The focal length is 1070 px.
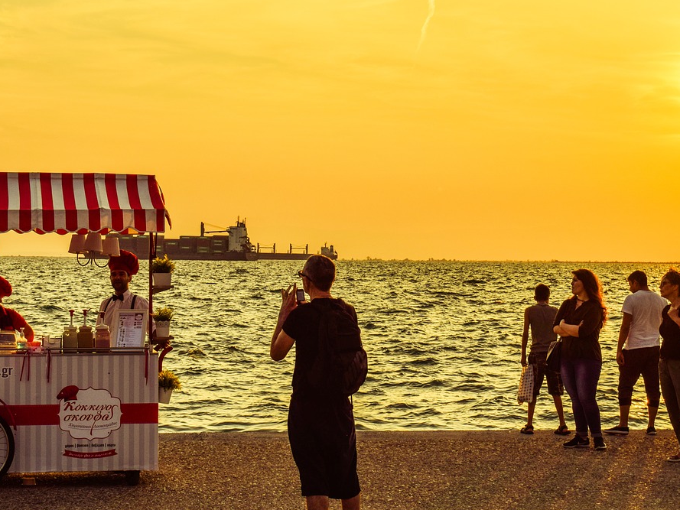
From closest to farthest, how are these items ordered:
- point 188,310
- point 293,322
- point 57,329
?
point 293,322 < point 57,329 < point 188,310

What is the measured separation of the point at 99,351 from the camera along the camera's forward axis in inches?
383

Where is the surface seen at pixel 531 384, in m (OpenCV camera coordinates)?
(2.26, 1.53, 12.55)

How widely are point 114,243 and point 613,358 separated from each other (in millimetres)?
30263

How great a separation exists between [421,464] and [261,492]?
6.22 feet

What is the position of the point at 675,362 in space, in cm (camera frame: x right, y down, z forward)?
(327, 105, 1038)

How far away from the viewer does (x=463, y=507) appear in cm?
852

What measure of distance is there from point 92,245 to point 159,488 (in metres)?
3.53

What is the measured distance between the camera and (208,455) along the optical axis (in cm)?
1070

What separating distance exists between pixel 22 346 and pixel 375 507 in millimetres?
3540

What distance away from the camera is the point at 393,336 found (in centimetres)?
4957

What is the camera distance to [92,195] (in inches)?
404

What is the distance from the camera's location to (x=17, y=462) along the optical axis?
952cm

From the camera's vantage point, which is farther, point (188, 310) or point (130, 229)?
point (188, 310)

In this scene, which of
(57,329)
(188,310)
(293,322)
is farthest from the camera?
(188,310)

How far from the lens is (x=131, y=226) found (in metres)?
10.3

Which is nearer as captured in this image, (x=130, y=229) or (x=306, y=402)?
(x=306, y=402)

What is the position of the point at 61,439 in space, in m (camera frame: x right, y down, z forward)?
(-2.46, 1.63, 9.59)

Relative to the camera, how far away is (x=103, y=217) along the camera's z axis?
10.2 metres

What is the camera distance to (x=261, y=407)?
24994 millimetres

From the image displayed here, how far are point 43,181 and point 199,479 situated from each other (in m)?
3.18

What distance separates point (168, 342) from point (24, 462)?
180cm

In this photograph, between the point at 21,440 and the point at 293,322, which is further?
the point at 21,440
